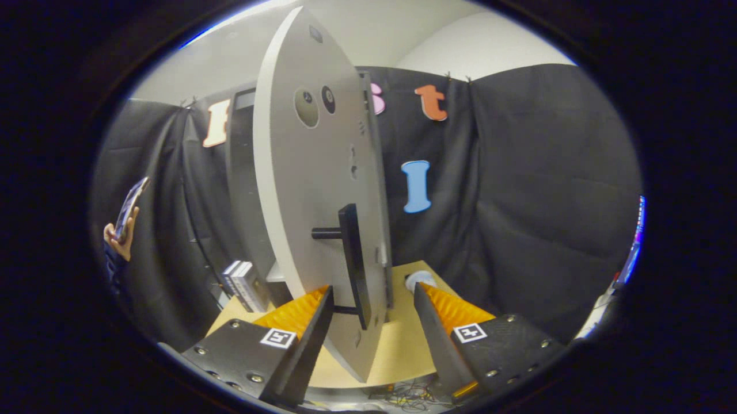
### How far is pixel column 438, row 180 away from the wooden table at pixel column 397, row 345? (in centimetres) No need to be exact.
102 centimetres

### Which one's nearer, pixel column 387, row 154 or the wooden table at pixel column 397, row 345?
the wooden table at pixel column 397, row 345

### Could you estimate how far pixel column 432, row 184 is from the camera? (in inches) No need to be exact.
43 inches

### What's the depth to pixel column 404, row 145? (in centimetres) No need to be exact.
98 centimetres

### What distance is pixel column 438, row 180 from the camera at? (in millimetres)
1094 millimetres

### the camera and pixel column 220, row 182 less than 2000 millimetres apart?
yes

